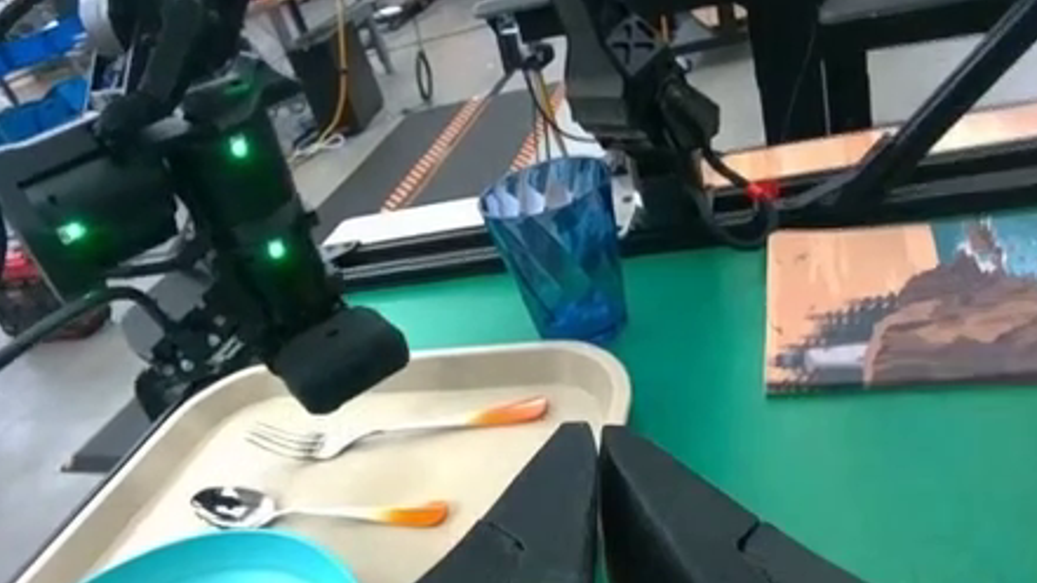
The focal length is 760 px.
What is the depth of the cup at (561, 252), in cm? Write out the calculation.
Actual size ≈ 7.7 cm
Endpoints: (503, 260), (618, 245)
Apparent size = √((618 − 503)² + (260 − 245)²) = 116 px
Distance from the camera = focal length × actual size / apparent size = 760 × 7.7 / 116 = 50.4 cm
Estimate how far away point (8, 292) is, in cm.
320.5
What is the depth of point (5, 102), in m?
5.125
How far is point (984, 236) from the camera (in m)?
0.489
